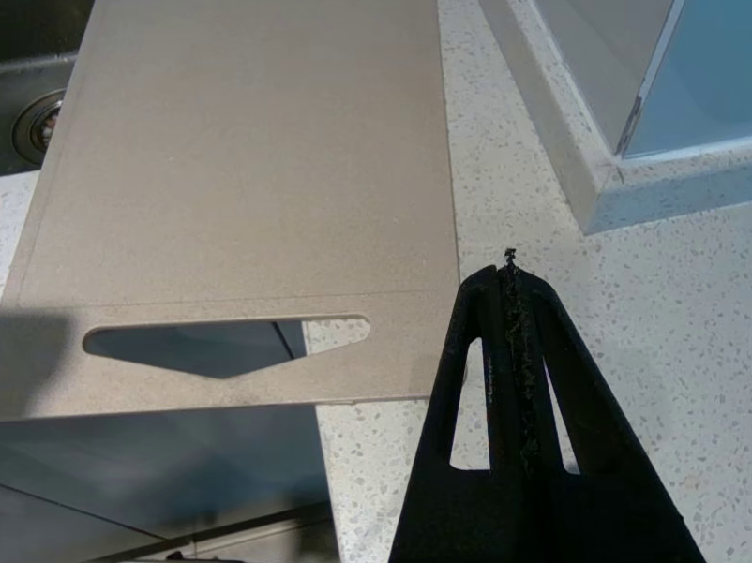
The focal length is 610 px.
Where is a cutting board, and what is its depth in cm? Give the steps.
Location: (243, 197)
Opposite edges: (34, 194), (451, 194)
Size in pixels = 451 - 34 = 417 px
True size ≈ 25.6 cm
Depth = focal length · true size / size in pixels = 610 · 25.6 / 417 = 37.4 cm
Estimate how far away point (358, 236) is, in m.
0.354
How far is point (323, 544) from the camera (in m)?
1.145
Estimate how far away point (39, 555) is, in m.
0.907
